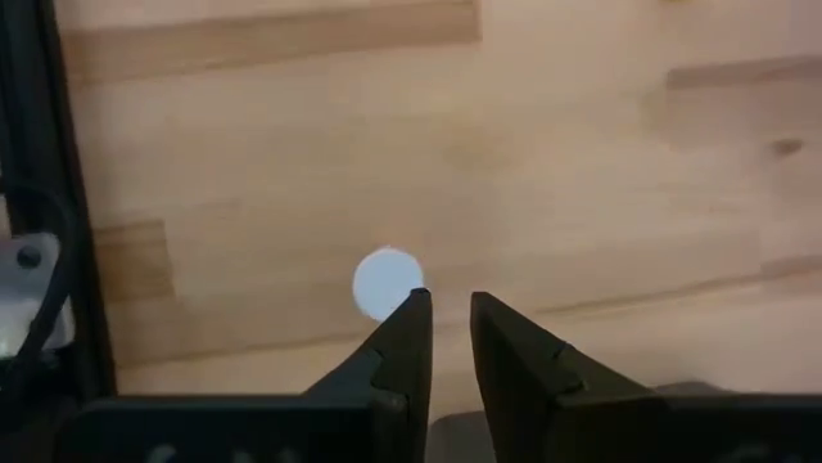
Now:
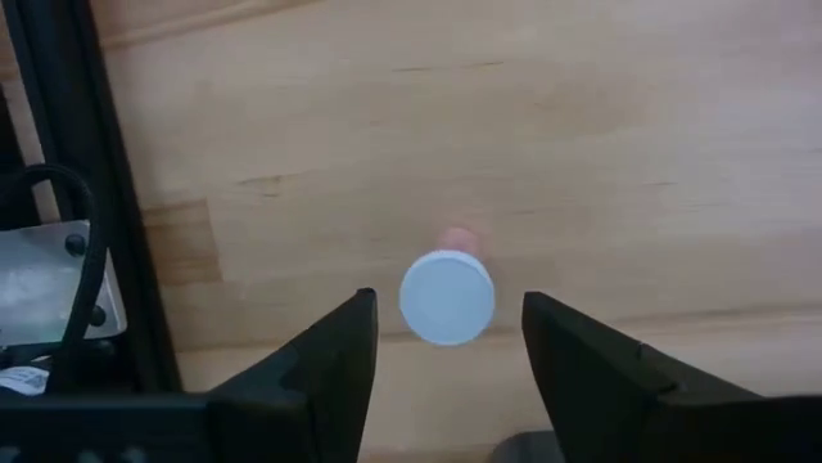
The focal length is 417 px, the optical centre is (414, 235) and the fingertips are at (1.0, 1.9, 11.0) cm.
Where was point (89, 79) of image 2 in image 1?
[55, 109]
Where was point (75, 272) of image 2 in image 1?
[32, 283]
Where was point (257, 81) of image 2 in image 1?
[217, 122]
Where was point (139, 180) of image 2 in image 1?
[94, 201]
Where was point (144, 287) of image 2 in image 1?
[91, 302]
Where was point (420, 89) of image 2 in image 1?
[356, 134]
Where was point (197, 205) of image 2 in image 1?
[153, 225]
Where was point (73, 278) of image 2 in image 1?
[29, 290]
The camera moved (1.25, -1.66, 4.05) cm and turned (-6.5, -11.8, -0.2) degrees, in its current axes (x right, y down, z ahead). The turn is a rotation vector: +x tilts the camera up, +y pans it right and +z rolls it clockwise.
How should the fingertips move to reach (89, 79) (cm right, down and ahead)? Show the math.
In image 1: (55, 109)
Lens distortion: small
Without the rotation = (55, 109) rotated by (6.5, 11.8, 0.2) degrees = (174, 76)
Shift in x = 174 - 89 = 85 px
Pixels from centre = 174 - 414 = -240 px
Depth = (focal length × move right - pixels from centre × move ahead) / shift = (417 × 1.25 - (-240) × 4.05) / 85 = (521.25 - (-972)) / 85 = 1493.25 / 85 = 17.6 cm
Right of the camera ≈ -13.9 cm
Down from the camera ≈ -6.6 cm
Offset = (right, down, depth) - fingertips = (-13.9, -6.6, 17.6) - (1.0, 1.9, 11.0) = (-14.9, -8.5, 6.6) cm
Would the fingertips close on that exact spot? no
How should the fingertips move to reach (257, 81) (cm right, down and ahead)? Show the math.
In image 1: (217, 122)
Lens distortion: small
Without the rotation = (217, 122) rotated by (6.5, 11.8, 0.2) degrees = (309, 79)
Shift in x = 309 - 257 = 52 px
Pixels from centre = 309 - 414 = -105 px
Depth = (focal length × move right - pixels from centre × move ahead) / shift = (417 × 1.25 - (-105) × 4.05) / 52 = (521.25 - (-425.25)) / 52 = 946.5 / 52 = 18.2 cm
Right of the camera = (x - centre x) × depth / focal length = (257 - 414) × 18.2 / 417 = -6.9 cm
Down from the camera = (y - centre y) × depth / focal length = (81 - 235) × 18.2 / 417 = -6.7 cm
Offset = (right, down, depth) - fingertips = (-6.9, -6.7, 18.2) - (1.0, 1.9, 11.0) = (-7.9, -8.6, 7.2) cm
Would the fingertips close on that exact spot? no
